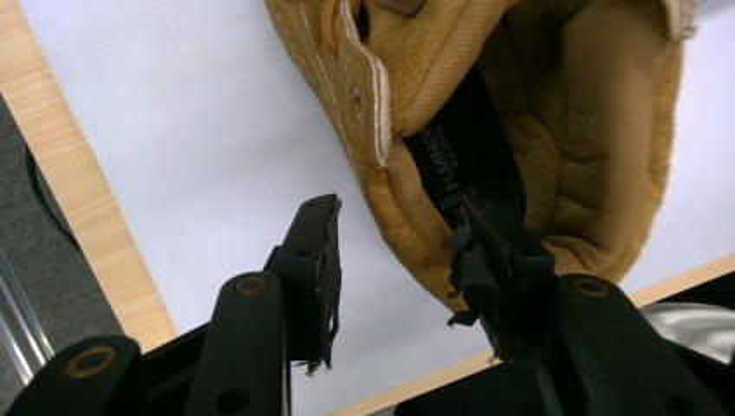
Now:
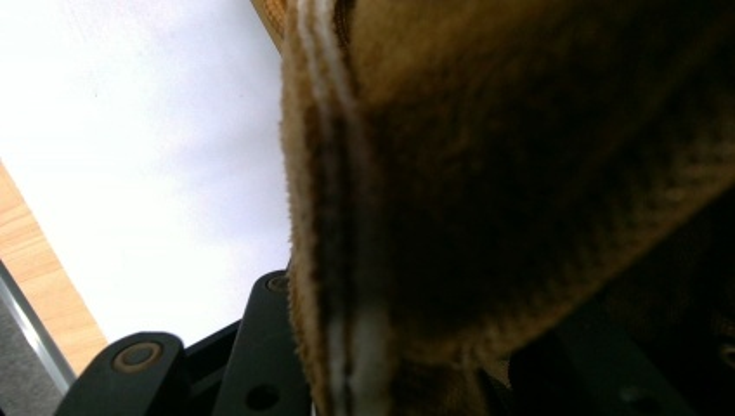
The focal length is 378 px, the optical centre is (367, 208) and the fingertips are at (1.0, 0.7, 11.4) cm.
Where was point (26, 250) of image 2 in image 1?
[103, 232]
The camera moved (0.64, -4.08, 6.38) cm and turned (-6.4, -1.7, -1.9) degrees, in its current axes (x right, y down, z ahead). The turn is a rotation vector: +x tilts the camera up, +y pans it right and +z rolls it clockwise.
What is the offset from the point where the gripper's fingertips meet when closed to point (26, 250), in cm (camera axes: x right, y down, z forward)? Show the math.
Match in image 1: (103, 232)
Lens distortion: small
Corrected for the turn = (103, 232) rotated by (6.4, 1.7, 1.9) degrees = (119, 181)
Shift in x = 119 - 26 = 93 px
Pixels from centre = 119 - 367 = -248 px
Depth = (focal length * move right - pixels from centre * move ahead) / shift = (378 * 0.64 - (-248) * 6.38) / 93 = (241.92 - (-1582.24)) / 93 = 1824.16 / 93 = 19.6 cm
Right of the camera ≈ -17.9 cm
Down from the camera ≈ 2.2 cm
From the fingertips = (right, down, depth) - fingertips = (-17.9, 2.2, 19.6) - (1.0, 0.7, 11.4) = (-18.9, 1.5, 8.2) cm
Is that point where the fingertips would close? no
